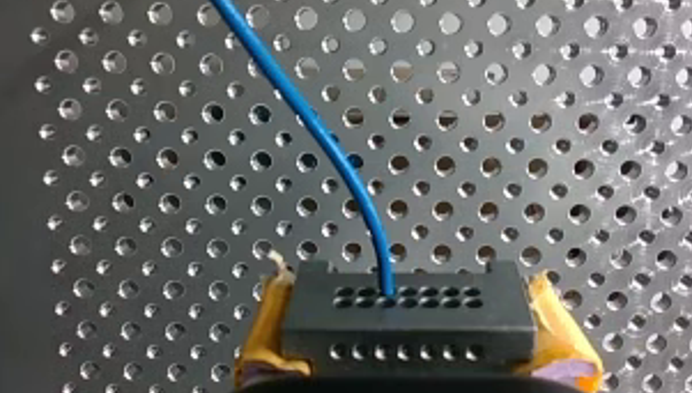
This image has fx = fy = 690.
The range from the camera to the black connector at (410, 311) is 11.3 centimeters.
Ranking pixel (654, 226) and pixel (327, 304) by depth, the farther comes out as pixel (654, 226).
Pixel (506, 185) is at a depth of 29.9 centimeters.
